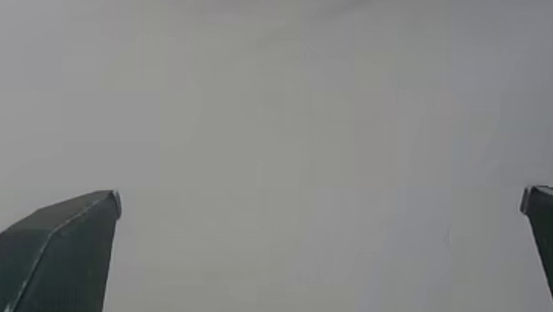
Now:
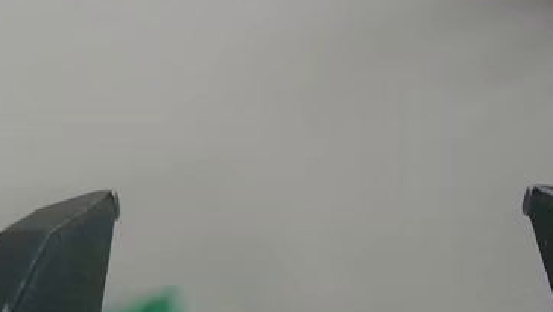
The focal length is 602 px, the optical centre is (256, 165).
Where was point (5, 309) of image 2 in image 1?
on the gripper
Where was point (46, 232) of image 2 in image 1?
on the gripper
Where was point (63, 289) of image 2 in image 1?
on the gripper
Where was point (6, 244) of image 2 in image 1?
on the gripper
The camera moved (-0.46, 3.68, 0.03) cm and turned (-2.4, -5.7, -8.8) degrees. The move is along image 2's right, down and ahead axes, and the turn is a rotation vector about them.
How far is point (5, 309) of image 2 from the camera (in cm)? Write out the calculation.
Match in image 1: it moves with the camera, so can't triangulate
Depth by eye ≈ 6.1 cm
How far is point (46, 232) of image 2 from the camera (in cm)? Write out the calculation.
Match in image 1: it moves with the camera, so can't triangulate
Depth by eye ≈ 7.4 cm
